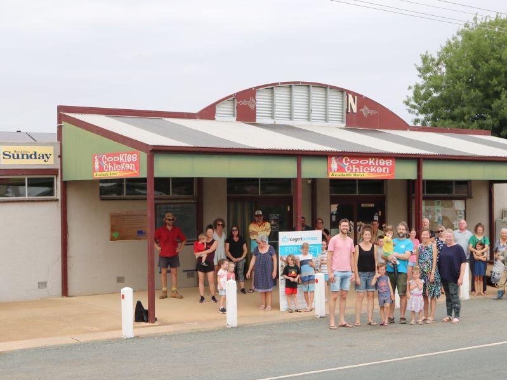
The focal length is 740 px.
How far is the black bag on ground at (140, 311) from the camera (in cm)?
1304.7
